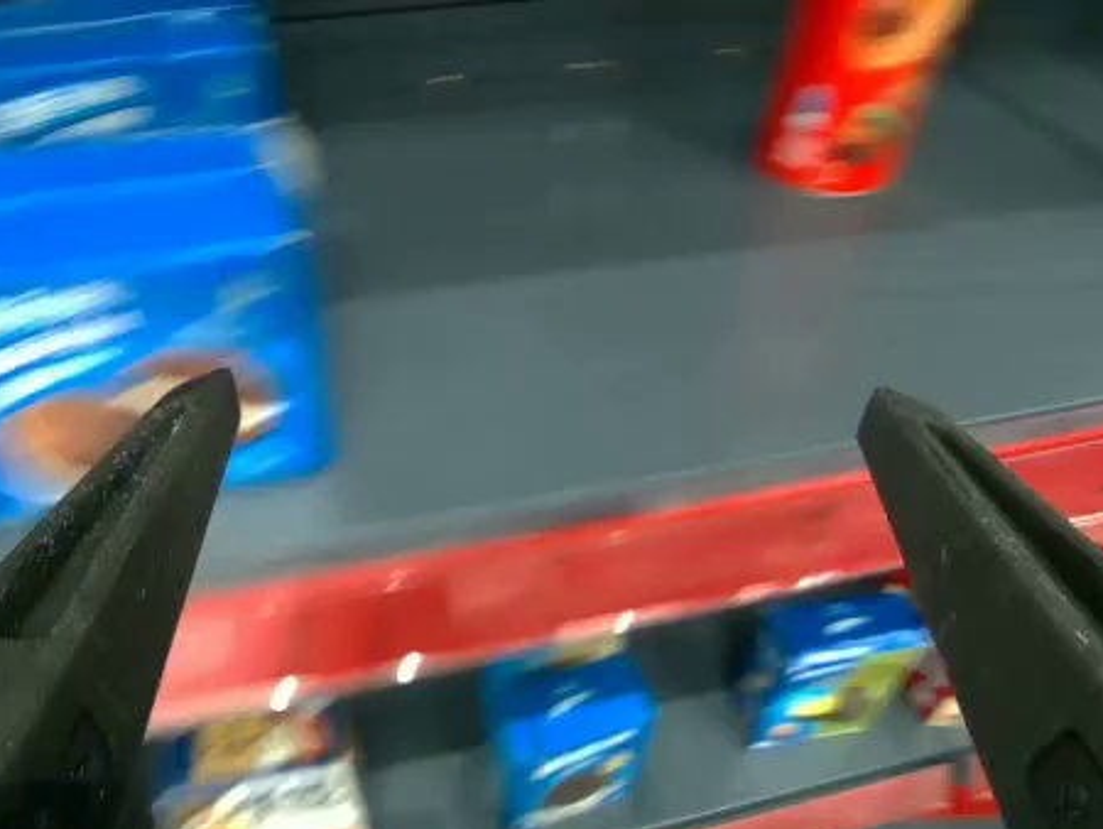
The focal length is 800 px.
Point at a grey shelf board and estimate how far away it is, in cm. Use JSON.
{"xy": [623, 322], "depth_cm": 33.0}
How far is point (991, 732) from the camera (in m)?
0.093
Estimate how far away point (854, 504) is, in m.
0.289
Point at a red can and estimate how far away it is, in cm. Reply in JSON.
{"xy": [868, 45], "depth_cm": 34.4}
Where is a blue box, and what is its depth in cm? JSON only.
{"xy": [837, 648], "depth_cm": 56.0}
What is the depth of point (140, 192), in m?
0.222
